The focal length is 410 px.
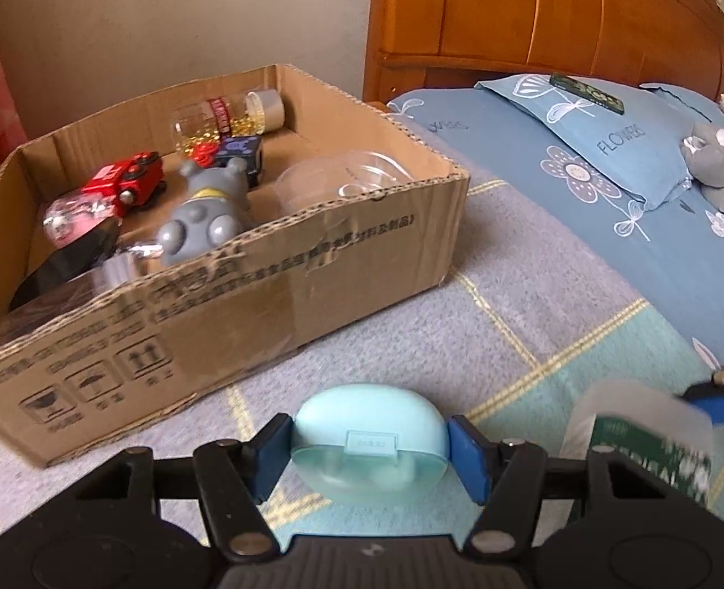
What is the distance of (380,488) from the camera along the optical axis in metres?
0.13

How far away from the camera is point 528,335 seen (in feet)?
0.72

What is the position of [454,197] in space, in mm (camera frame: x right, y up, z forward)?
(43, 46, 185)

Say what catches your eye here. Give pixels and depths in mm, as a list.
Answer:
- earbud case (370, 443): 128 mm
- cardboard box (244, 308): 158 mm

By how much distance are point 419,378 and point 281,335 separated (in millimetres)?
70

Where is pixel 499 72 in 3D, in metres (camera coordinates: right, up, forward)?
(0.293, 0.487, 0.767)

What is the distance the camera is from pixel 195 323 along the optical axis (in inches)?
5.81

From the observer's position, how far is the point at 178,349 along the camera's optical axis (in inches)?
5.93

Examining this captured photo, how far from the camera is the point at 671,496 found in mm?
59

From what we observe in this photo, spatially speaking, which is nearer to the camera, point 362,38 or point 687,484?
point 687,484

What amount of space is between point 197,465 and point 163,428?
102 mm

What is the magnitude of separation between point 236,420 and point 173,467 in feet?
0.30

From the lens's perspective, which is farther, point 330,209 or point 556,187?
point 556,187

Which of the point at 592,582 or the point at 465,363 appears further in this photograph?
the point at 465,363

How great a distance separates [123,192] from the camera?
23.4cm

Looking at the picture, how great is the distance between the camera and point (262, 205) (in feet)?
0.82

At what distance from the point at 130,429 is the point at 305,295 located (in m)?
0.10

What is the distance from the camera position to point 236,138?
27.2 cm
